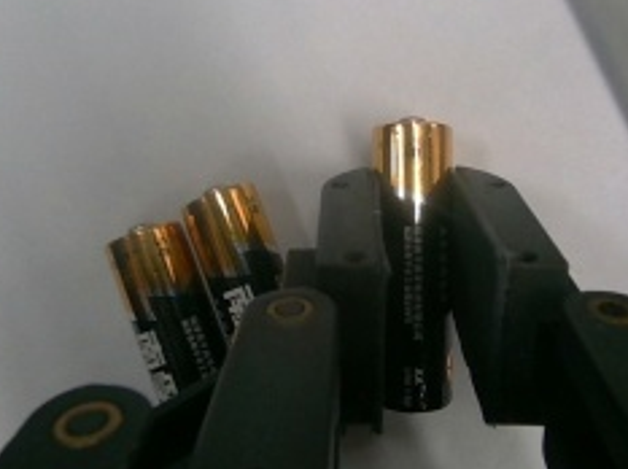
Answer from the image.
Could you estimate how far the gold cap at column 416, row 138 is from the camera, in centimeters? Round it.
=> 9 centimeters
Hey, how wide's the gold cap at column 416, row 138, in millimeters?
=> 12 millimeters
